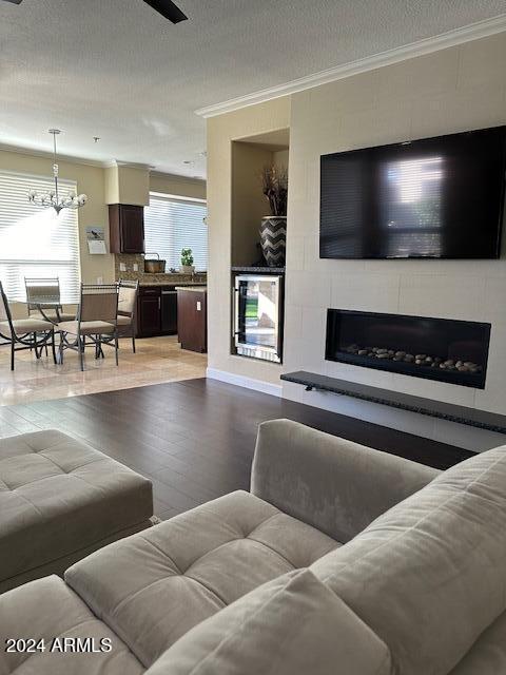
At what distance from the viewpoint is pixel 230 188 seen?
4.77 m

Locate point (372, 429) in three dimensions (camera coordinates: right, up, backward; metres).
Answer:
(0.90, -0.69, -3.66)

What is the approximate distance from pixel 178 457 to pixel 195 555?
1.81 meters

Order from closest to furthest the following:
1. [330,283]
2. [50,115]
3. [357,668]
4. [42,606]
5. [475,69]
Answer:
[357,668] → [42,606] → [475,69] → [330,283] → [50,115]

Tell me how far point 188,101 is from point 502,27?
2693mm

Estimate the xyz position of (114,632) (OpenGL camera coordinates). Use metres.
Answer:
(-0.30, -0.64, -1.07)

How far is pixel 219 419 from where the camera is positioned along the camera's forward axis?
12.7 ft

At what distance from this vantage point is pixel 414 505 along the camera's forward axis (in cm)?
86

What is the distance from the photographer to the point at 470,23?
296 cm

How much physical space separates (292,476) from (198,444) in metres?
1.76

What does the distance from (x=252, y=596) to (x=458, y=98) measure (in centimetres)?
339

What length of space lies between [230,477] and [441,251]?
6.54ft

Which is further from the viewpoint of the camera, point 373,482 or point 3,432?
point 3,432

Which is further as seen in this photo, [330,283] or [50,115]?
[50,115]

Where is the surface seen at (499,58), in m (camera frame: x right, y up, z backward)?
(1.49, 1.68, -2.95)

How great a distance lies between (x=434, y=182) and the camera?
3234 mm

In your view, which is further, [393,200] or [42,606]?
[393,200]

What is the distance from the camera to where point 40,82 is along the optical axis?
4.15m

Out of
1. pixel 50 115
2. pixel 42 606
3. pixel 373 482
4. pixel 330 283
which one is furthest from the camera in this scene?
pixel 50 115

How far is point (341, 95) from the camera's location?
3.77 metres

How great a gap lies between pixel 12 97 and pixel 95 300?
217 cm

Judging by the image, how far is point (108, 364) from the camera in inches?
232

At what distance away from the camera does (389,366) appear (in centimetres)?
370
